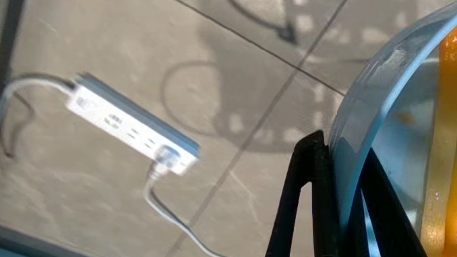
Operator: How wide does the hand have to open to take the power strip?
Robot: ~6.1cm.
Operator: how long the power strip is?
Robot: ~20.9cm.
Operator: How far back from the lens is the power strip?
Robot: ~66.5cm.
